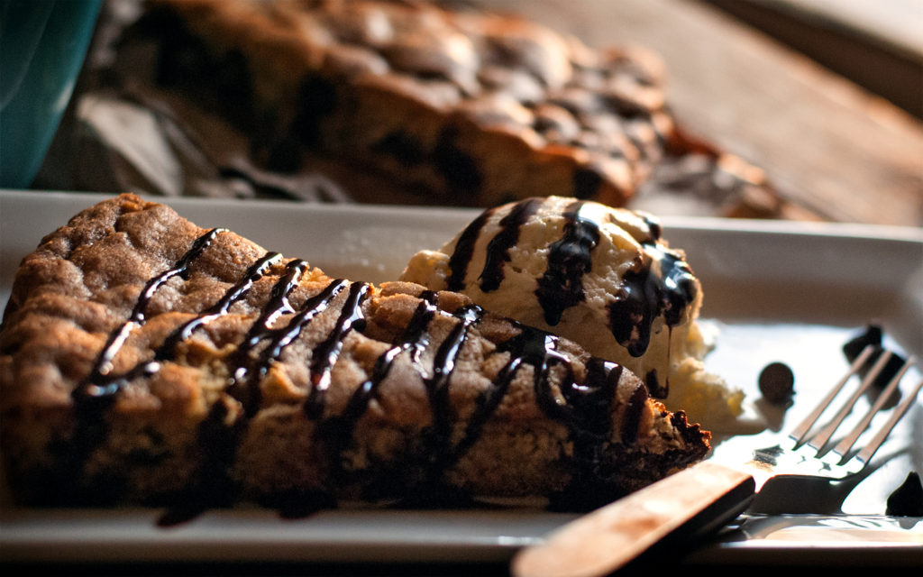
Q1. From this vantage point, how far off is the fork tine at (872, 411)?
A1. 24.3 centimetres

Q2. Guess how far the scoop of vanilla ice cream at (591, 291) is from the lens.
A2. 23.4 centimetres

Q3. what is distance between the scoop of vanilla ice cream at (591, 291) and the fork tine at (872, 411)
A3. 6.3 centimetres

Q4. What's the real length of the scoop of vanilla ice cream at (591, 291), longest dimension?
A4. 6.4 centimetres

